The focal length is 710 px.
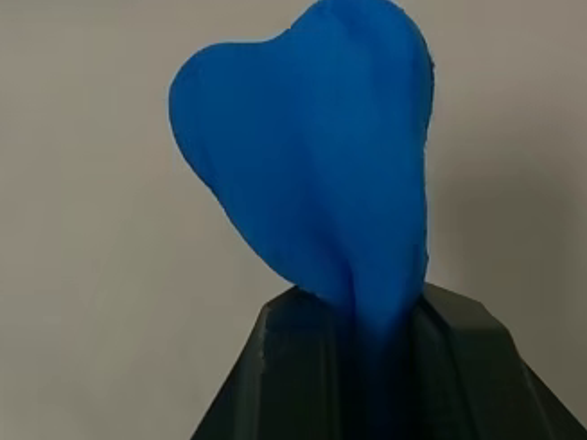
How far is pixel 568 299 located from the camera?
162 millimetres

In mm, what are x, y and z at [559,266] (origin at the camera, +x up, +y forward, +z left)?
(-11, 165, -62)

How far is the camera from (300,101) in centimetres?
8.8

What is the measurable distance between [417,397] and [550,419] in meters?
0.019

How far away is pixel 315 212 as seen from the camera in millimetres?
86

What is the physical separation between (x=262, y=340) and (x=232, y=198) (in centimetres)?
2.0

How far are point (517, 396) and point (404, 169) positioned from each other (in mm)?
29

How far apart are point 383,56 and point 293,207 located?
0.070 ft

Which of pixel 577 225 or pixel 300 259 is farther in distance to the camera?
pixel 577 225

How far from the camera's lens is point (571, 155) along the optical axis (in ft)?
0.576

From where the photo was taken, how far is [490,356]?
0.071 metres

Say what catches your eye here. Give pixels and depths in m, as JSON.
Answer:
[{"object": "blue eraser", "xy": [320, 160], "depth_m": 0.087}]

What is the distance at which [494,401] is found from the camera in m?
0.066

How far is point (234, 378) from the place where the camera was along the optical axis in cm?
7.4

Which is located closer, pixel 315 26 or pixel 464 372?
pixel 464 372

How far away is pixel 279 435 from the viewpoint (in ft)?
0.214

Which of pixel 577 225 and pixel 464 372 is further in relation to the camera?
pixel 577 225

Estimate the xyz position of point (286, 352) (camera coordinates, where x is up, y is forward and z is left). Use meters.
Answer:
(-0.014, 0.075, 0.001)
